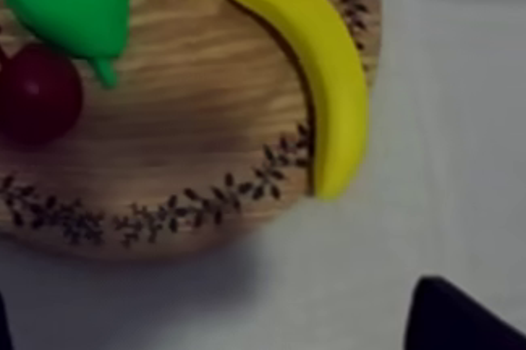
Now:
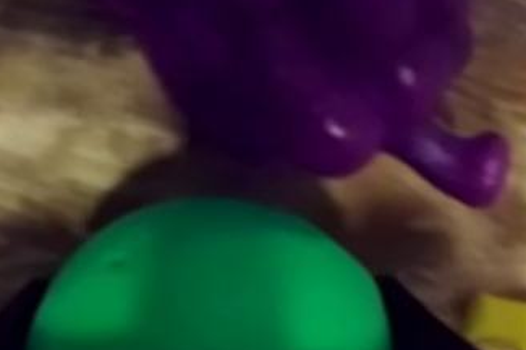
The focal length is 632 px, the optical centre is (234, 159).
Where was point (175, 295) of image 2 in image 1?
out of view
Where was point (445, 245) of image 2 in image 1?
out of view
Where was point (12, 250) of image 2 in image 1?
out of view
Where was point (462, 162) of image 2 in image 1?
out of view
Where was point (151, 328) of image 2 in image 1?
out of view
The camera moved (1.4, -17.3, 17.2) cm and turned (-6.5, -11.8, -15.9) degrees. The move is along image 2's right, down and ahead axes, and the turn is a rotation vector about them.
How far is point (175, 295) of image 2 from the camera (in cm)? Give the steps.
Match in image 1: out of view, so can't triangulate
Depth ≈ 9.3 cm
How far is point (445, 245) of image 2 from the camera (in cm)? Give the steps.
Match in image 1: out of view, so can't triangulate
Depth ≈ 15.0 cm
